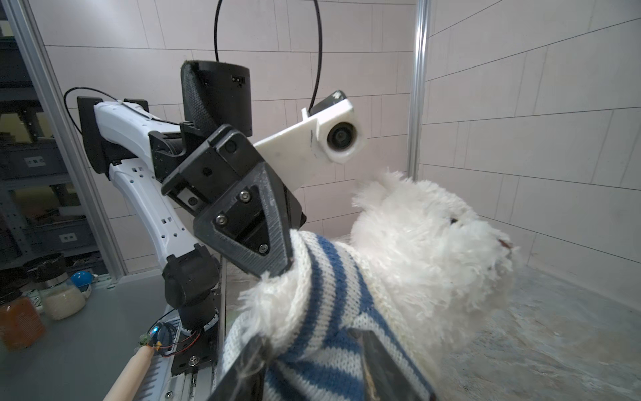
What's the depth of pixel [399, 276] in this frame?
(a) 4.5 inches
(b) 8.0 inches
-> a
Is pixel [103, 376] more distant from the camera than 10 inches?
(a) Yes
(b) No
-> a
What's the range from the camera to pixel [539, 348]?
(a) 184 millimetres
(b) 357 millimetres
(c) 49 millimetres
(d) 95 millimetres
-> b
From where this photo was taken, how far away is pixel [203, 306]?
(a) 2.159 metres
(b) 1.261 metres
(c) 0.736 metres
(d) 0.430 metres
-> d
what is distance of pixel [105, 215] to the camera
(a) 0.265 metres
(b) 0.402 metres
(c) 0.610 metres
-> c
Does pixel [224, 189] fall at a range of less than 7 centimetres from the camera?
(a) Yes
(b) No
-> b
